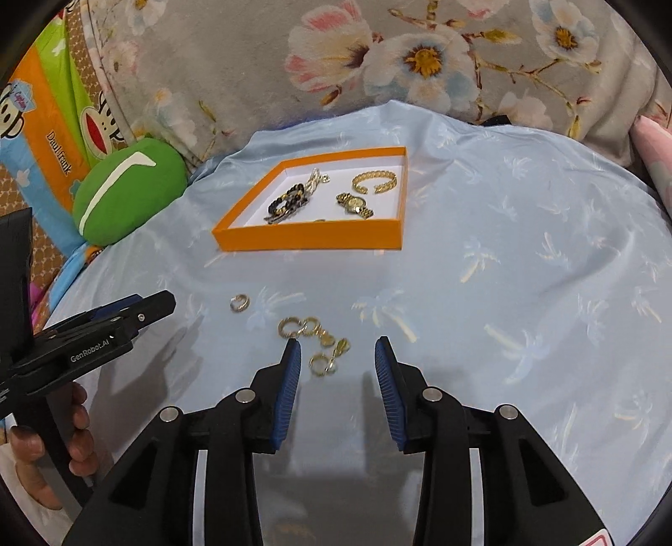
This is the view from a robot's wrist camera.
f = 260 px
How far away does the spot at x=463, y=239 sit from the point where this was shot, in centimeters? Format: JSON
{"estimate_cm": 21.9}

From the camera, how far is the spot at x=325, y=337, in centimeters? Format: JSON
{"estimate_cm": 17.2}

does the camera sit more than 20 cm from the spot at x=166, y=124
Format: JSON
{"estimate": true}

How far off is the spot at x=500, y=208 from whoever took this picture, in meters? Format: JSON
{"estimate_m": 0.244}

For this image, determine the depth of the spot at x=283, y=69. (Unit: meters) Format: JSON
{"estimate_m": 0.373}

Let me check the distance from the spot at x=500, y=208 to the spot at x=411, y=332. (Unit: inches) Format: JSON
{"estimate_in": 7.7}

